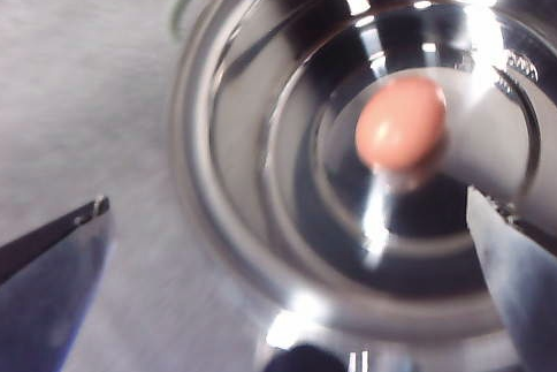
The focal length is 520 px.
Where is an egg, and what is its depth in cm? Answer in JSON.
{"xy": [402, 126], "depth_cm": 27.4}
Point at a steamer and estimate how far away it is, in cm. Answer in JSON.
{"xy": [254, 101], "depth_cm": 30.2}
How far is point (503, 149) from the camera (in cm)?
30.5
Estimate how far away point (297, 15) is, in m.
0.304
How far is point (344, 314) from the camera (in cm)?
19.9
